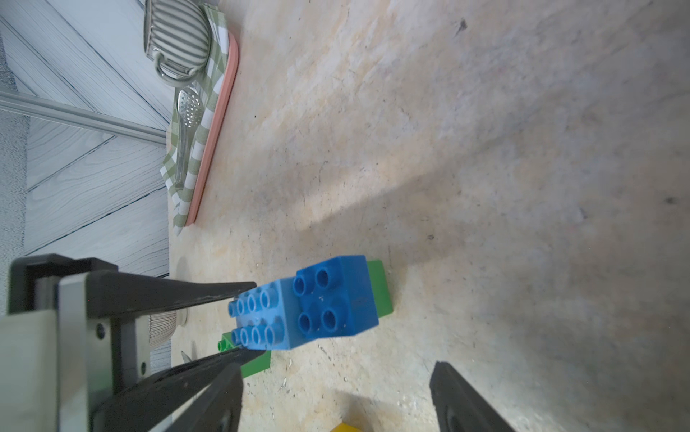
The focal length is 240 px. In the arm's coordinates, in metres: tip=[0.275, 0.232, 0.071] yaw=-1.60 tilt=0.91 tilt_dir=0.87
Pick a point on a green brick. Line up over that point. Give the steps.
Green brick: at (380, 287)
Spot straight below the gripper: (417, 329)
Error right in the image ≈ -0.020 m
Error up in the image ≈ 0.020 m
Image right, in the arm's axes = (cos(yaw), sin(yaw)) = (cos(-1.60), sin(-1.60)) = (-0.029, -1.000)
Image up, in the arm's axes = (-sin(yaw), cos(yaw)) = (1.000, -0.029)
Move = error right * image right + error up * image up = -0.020 * (-0.029, -1.000) + 0.020 * (1.000, -0.029) = (0.021, 0.019) m
Goal = tip + move = (0.275, 0.232) + (0.021, 0.019) = (0.296, 0.251) m
Distance to move = sqrt(0.021^2 + 0.019^2) = 0.028 m
Lined up before the move (within 0.02 m)? 0.028 >= 0.02, so no
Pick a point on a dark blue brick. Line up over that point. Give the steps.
Dark blue brick: at (335, 299)
Spot straight below the gripper: (417, 329)
Error right in the image ≈ -0.013 m
Error up in the image ≈ 0.022 m
Image right, in the arm's axes = (cos(yaw), sin(yaw)) = (cos(-1.60), sin(-1.60)) = (-0.029, -1.000)
Image up, in the arm's axes = (-sin(yaw), cos(yaw)) = (1.000, -0.029)
Move = error right * image right + error up * image up = -0.013 * (-0.029, -1.000) + 0.022 * (1.000, -0.029) = (0.022, 0.012) m
Goal = tip + move = (0.275, 0.232) + (0.022, 0.012) = (0.297, 0.244) m
Distance to move = sqrt(0.022^2 + 0.012^2) = 0.025 m
Lined up before the move (within 0.02 m)? 0.025 >= 0.02, so no
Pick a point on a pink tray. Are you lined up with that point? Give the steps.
Pink tray: at (219, 113)
Spot straight below the gripper: (417, 329)
Error right in the image ≈ -0.288 m
Error up in the image ≈ 0.213 m
Image right, in the arm's axes = (cos(yaw), sin(yaw)) = (cos(-1.60), sin(-1.60)) = (-0.029, -1.000)
Image up, in the arm's axes = (-sin(yaw), cos(yaw)) = (1.000, -0.029)
Move = error right * image right + error up * image up = -0.288 * (-0.029, -1.000) + 0.213 * (1.000, -0.029) = (0.221, 0.282) m
Goal = tip + move = (0.275, 0.232) + (0.221, 0.282) = (0.496, 0.514) m
Distance to move = sqrt(0.221^2 + 0.282^2) = 0.358 m
Lined up (within 0.02 m)? 0.358 >= 0.02, so no
